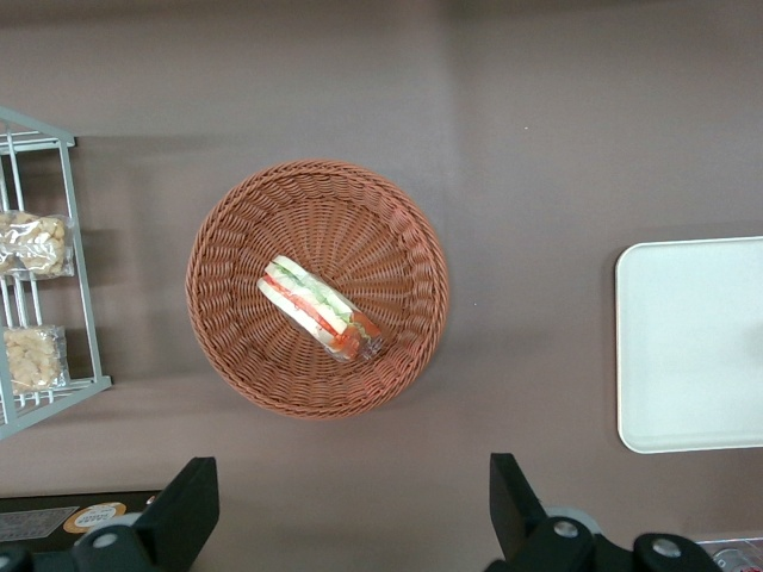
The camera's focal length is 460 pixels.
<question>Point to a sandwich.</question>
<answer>321,308</answer>
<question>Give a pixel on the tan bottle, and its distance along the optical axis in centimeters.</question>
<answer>I can't see the tan bottle here.</answer>
